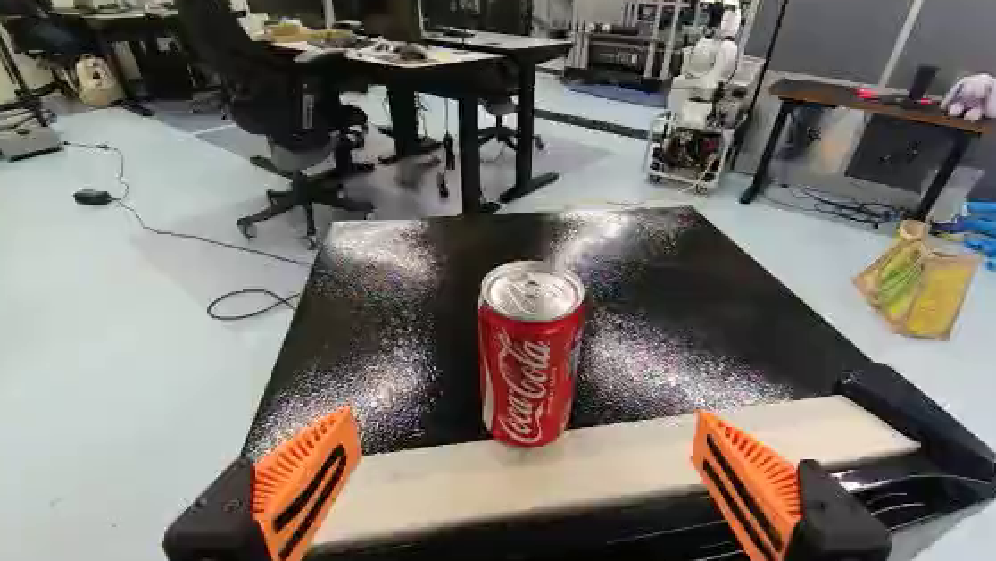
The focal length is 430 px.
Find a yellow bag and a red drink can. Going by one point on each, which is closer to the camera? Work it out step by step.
Yellow bag: pixel (916, 284), depth: about 167.1 cm
Red drink can: pixel (532, 363), depth: about 22.0 cm
Compare the depths: 22.0 < 167.1
Answer: red drink can
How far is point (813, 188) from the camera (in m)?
3.012
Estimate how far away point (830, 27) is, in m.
2.567
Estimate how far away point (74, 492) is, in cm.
102.5
